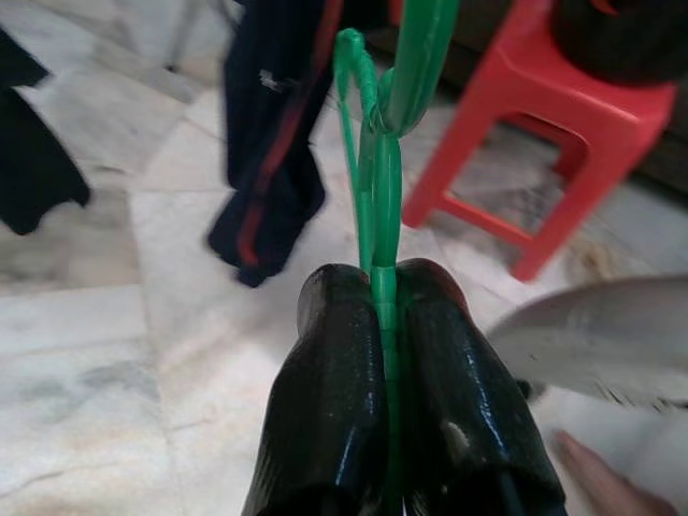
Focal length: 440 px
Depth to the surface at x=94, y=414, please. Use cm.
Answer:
Approximately 78.2 cm.
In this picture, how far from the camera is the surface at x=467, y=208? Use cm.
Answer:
Its depth is about 89.7 cm.
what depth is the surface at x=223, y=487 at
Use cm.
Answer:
75.2 cm from the camera.
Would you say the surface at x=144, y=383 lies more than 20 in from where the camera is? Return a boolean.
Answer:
true
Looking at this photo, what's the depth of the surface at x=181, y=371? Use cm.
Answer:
It's about 82.6 cm away.
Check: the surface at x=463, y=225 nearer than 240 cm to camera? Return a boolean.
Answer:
true
